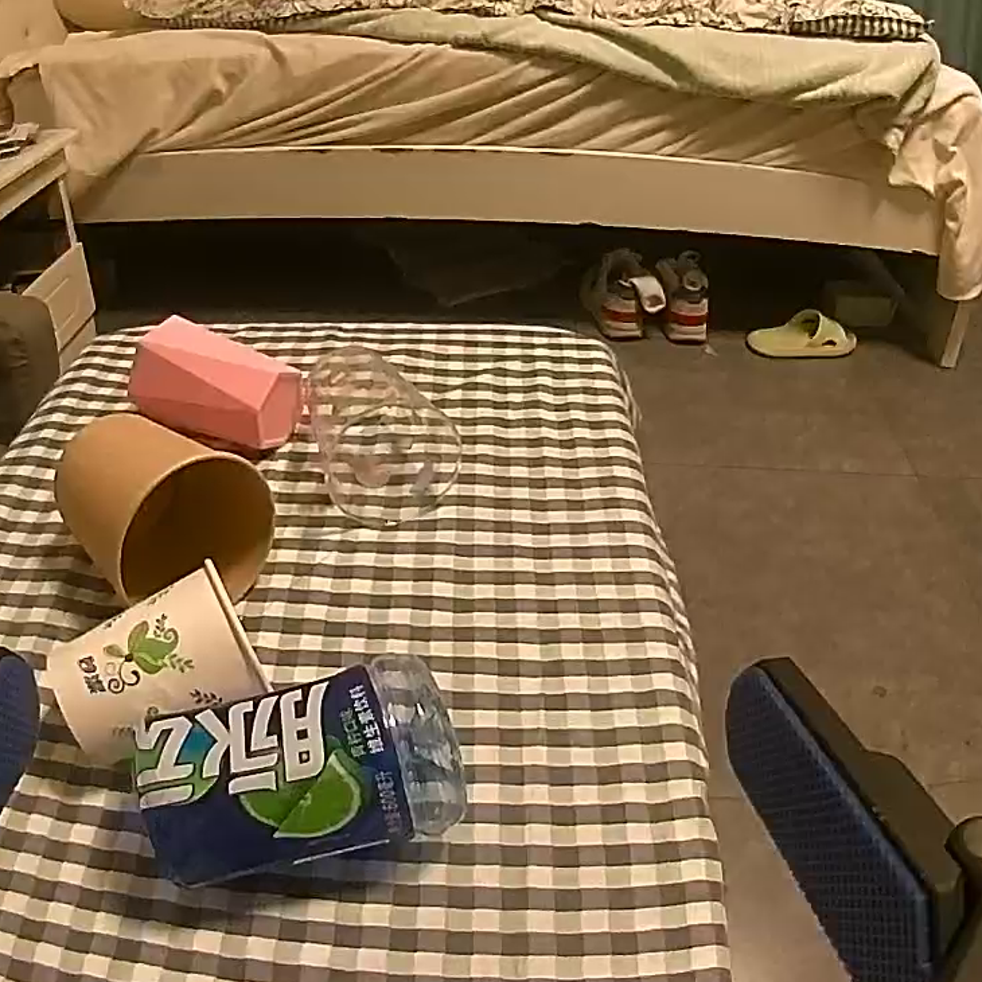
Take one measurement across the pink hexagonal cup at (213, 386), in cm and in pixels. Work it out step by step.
True span ≈ 10.7 cm
Endpoints: (136, 356), (297, 420)
Apparent span = sqrt((297 - 136)^2 + (420 - 356)^2) = 173 px
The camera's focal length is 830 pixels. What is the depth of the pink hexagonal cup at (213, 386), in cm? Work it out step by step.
Distance from the camera = focal length * true span / apparent span = 830 * 10.7 / 173 = 51.3 cm
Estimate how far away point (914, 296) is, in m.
1.574
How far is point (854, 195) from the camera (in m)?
1.320
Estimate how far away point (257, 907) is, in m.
0.267
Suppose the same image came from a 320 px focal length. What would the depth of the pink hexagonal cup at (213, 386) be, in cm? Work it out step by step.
Distance from the camera = focal length * true span / apparent span = 320 * 10.7 / 173 = 19.8 cm
